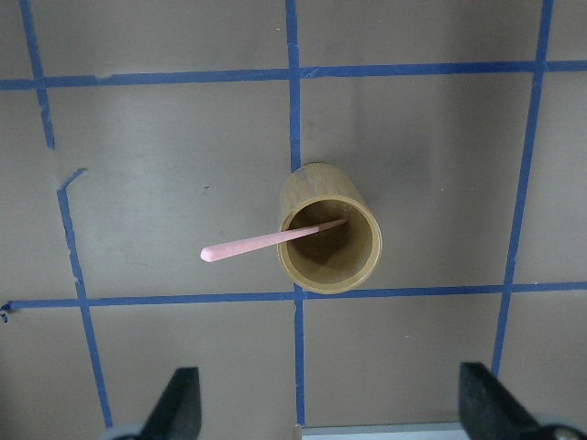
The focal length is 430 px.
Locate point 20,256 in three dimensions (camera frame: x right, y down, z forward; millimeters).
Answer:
(-298, 39, 461)

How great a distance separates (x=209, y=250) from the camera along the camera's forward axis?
0.234 meters

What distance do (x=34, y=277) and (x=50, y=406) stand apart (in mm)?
178

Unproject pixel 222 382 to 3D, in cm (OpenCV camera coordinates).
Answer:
(-8.8, 19.7, 51.7)

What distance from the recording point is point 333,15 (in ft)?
1.275

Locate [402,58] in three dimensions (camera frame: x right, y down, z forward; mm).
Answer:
(100, -152, 401)

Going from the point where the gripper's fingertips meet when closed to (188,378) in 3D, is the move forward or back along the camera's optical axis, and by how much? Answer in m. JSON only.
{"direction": "back", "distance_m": 0.024}

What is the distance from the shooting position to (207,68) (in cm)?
40.2

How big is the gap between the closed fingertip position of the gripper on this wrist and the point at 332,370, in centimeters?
37.6

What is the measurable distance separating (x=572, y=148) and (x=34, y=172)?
1.793 feet

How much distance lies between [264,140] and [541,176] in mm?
287

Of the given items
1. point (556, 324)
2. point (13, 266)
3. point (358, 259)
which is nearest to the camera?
point (358, 259)

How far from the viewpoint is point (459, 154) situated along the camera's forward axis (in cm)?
43.1

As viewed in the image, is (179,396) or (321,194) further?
(321,194)

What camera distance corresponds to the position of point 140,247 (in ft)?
1.507

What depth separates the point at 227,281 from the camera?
0.474 m

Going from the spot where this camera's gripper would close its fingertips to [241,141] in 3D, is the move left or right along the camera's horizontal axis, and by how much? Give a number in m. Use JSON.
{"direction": "left", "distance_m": 0.065}

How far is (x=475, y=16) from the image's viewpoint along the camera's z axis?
390 mm

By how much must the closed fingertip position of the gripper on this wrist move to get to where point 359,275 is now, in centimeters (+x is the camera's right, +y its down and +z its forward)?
(3.9, -1.4, 17.8)

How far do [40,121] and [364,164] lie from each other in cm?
32.2

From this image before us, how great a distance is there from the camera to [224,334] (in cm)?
49.5

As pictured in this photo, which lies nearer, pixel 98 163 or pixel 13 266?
pixel 98 163

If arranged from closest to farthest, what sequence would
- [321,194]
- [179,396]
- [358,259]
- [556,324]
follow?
[179,396]
[321,194]
[358,259]
[556,324]

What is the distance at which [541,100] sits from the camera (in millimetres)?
415

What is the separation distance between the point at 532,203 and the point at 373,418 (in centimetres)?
32.1

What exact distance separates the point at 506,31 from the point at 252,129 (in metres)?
0.255

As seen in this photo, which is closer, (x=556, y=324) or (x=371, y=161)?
(x=371, y=161)
